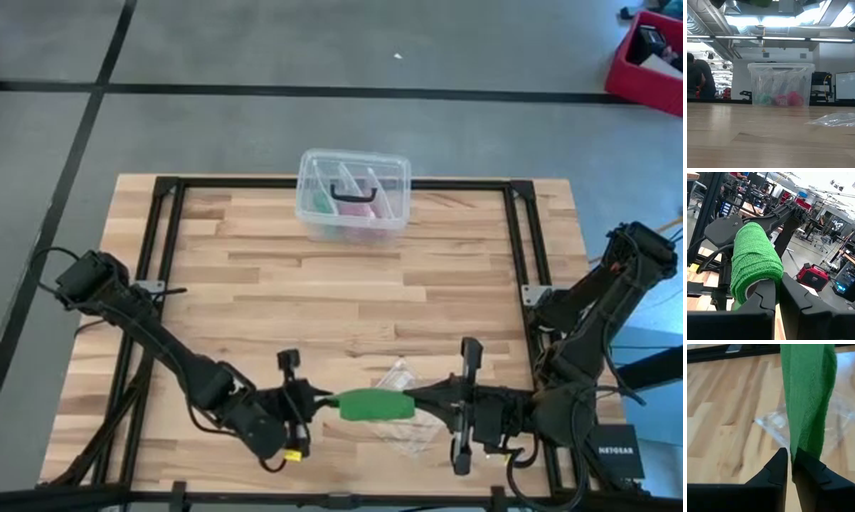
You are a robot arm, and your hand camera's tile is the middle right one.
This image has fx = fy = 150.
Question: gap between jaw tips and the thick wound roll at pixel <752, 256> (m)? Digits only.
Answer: 0.024

